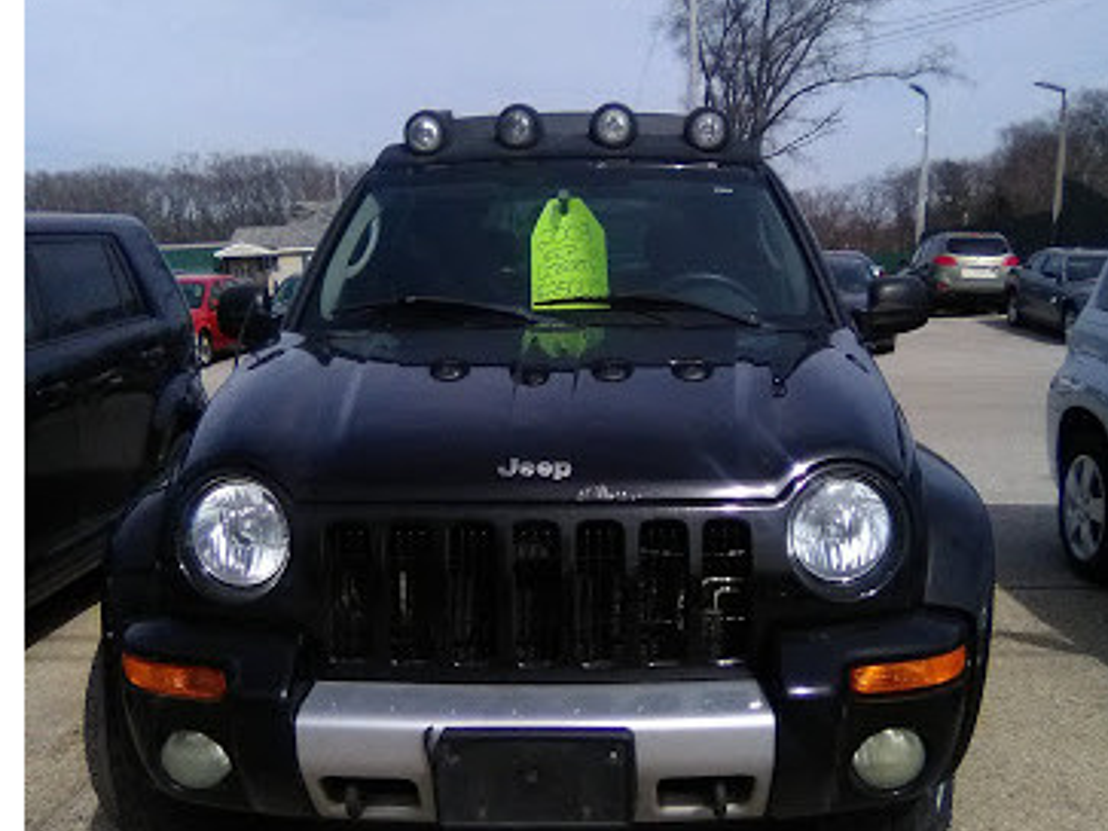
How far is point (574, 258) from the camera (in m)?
3.525
